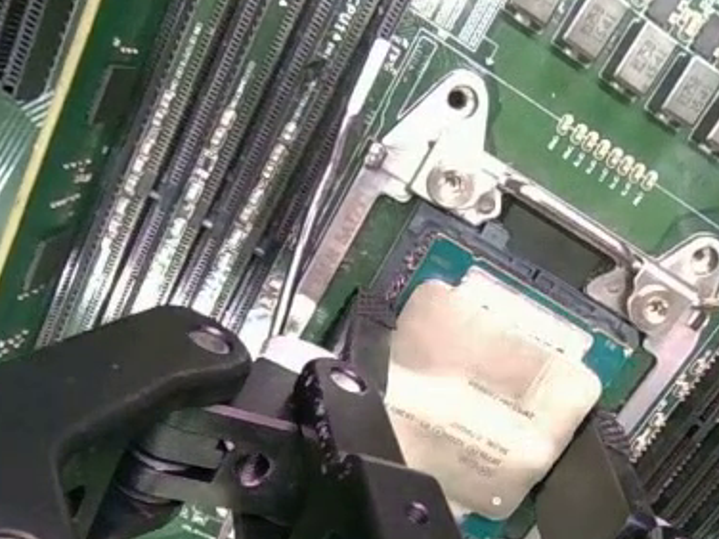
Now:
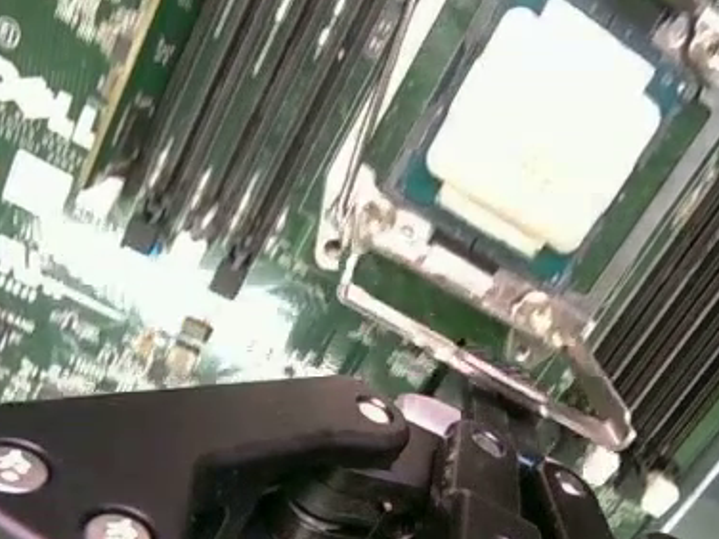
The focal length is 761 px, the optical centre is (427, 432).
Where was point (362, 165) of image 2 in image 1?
hidden
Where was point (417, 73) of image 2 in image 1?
[316, 330]
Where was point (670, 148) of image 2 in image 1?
[612, 395]
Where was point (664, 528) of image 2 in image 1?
out of view
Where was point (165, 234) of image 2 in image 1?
hidden
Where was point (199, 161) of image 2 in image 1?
hidden
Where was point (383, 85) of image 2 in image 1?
hidden
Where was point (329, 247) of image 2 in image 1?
hidden
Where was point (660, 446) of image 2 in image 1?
out of view
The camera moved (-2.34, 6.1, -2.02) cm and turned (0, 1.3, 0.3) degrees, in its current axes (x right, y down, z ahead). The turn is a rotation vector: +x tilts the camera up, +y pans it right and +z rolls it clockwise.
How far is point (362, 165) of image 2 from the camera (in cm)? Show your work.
Match in image 1: hidden, so can't triangulate
Depth by eye: about 17.8 cm
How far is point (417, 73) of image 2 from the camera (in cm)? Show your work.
Match in image 1: (316, 330)
Lens distortion: small
Corrected for the turn = (316, 330) rotated by (0, -1.3, -0.3) degrees = (298, 330)
Shift in y = 330 - 73 = 257 px
Pixels from centre = 330 - 432 = -102 px
Depth = (focal length * move down - pixels from centre * move ahead) / shift = (761 * 6.1 - (-102) * (-2.02)) / 257 = (4642.1 - 206.04) / 257 = 4436.06 / 257 = 17.3 cm
